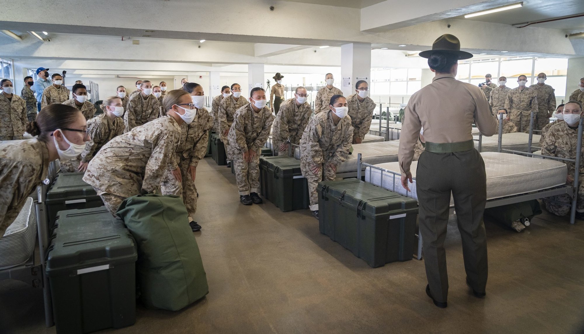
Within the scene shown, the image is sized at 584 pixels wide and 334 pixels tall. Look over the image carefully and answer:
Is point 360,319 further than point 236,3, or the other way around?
point 236,3

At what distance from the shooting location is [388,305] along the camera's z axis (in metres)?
2.88

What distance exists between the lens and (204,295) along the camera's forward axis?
9.78ft

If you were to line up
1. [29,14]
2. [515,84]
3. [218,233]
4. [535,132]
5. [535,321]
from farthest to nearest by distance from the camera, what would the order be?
[515,84] > [535,132] > [29,14] > [218,233] > [535,321]

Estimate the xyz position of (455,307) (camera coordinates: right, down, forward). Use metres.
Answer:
(1.19, 1.03, 2.83)

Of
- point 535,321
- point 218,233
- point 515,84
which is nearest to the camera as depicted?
point 535,321

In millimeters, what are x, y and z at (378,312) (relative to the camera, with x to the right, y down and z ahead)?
(623, 1049, 2781)

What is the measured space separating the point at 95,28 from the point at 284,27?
124 inches

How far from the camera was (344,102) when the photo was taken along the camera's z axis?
462 centimetres

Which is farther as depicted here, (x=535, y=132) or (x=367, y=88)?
(x=535, y=132)

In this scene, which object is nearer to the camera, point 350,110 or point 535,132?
point 350,110

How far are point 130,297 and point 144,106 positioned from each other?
5.67 metres

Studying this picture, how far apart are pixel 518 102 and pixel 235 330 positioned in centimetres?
952

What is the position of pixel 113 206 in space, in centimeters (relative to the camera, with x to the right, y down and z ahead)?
(-137, 31, 296)

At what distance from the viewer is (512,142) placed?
6621 millimetres

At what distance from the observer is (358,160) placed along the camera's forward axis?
4426 mm

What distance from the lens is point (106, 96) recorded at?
31875 millimetres

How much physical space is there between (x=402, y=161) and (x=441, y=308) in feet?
3.63

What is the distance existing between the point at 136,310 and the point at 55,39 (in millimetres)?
10089

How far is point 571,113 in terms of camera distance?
185 inches

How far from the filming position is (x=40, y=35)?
9852mm

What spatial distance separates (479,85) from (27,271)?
14.0m

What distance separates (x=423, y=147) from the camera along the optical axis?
586 centimetres
